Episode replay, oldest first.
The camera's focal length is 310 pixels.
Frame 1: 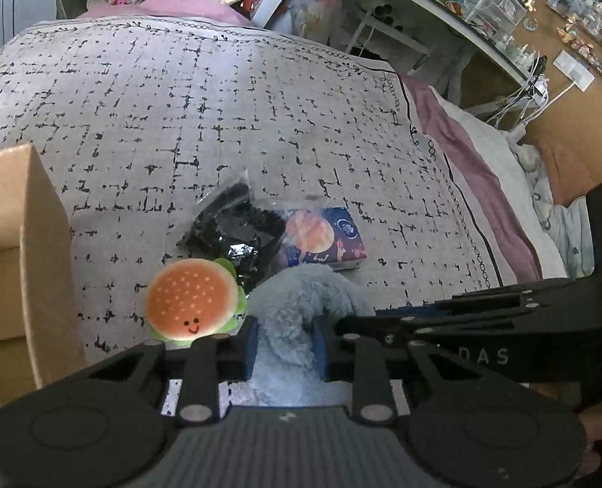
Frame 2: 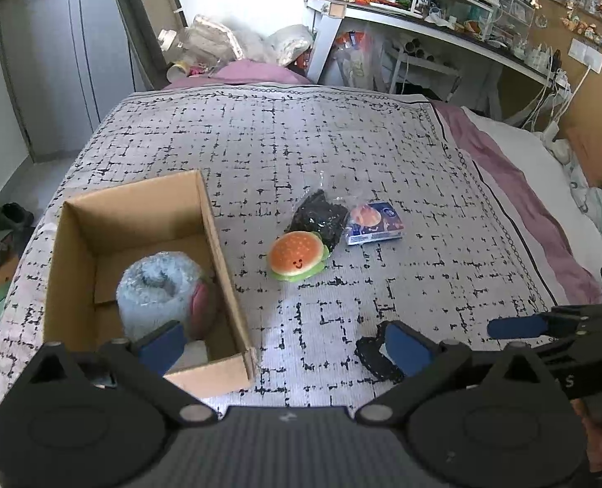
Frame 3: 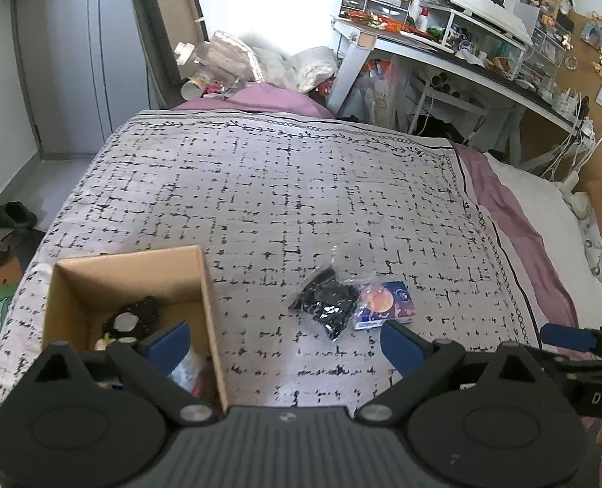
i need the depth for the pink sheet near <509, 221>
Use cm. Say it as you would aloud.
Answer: Fifty-one centimetres.
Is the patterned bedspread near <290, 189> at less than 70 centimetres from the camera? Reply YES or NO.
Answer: YES.
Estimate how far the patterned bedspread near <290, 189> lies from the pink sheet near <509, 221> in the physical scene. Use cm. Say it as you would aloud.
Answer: Forty-four centimetres.
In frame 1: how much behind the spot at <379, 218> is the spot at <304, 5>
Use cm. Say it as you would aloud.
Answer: Forty-one centimetres.
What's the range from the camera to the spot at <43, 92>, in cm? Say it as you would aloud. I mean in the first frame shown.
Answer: Twenty-three centimetres.
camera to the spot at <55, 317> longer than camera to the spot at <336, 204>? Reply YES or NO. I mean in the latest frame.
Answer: NO.
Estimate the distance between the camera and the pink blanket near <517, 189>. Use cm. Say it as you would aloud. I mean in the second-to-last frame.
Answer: Forty-eight centimetres.
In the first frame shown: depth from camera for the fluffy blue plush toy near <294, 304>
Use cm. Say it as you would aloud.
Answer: Fourteen centimetres.
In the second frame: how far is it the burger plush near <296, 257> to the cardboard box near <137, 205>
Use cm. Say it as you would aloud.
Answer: Seventeen centimetres.
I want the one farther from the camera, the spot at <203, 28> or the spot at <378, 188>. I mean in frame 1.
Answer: The spot at <203, 28>.
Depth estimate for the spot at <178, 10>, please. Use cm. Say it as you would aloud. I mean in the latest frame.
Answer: Sixty-seven centimetres.
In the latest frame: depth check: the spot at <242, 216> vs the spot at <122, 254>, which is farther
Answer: The spot at <242, 216>.
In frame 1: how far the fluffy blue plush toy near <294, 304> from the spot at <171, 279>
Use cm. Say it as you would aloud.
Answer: Eight centimetres.
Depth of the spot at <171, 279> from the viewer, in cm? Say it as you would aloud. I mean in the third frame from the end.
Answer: Sixteen centimetres.
